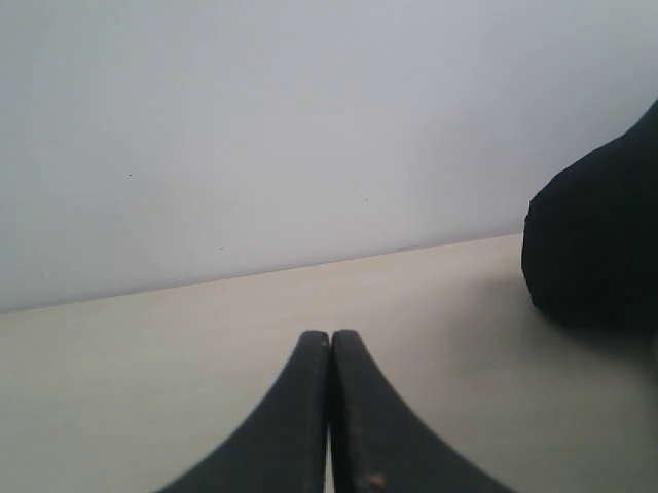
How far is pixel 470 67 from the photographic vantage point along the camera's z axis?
63.6cm

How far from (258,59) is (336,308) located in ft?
1.03

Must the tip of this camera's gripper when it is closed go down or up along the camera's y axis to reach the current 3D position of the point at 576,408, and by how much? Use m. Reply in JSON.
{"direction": "down", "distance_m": 0.111}

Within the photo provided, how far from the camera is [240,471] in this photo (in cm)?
6.4

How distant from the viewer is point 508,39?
626 millimetres

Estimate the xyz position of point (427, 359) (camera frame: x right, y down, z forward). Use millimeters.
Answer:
(94, 126, 480)

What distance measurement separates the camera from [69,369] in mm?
547

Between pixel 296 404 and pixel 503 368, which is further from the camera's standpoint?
pixel 503 368

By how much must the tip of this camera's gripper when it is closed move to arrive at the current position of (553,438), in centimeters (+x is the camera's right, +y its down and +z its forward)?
(16.7, 12.4, 25.7)

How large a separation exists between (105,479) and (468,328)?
35.1 cm

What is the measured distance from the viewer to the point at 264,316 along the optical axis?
1.950 ft

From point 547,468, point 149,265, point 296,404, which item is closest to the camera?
point 296,404

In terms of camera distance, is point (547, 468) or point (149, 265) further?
point (149, 265)

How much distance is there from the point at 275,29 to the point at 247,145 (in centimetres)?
14.4

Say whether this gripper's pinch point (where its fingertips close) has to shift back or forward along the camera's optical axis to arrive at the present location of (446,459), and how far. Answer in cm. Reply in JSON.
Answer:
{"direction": "back", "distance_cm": 5.2}

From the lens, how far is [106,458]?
417 mm

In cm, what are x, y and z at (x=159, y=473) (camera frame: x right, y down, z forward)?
(-12.9, 19.1, 39.4)

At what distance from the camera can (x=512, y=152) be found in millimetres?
685

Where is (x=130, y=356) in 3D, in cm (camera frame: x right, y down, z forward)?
(-21.3, 14.2, 55.3)

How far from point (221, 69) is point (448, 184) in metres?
0.33

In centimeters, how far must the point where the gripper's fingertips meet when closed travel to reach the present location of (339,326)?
44.1

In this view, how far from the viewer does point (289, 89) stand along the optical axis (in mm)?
630

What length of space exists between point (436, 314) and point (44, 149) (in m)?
0.52

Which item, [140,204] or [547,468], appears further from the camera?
[140,204]

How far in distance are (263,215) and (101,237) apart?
22.0 centimetres

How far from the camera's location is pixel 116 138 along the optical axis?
2.098 feet

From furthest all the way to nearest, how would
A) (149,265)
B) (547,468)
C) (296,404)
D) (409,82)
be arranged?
1. (149,265)
2. (409,82)
3. (547,468)
4. (296,404)
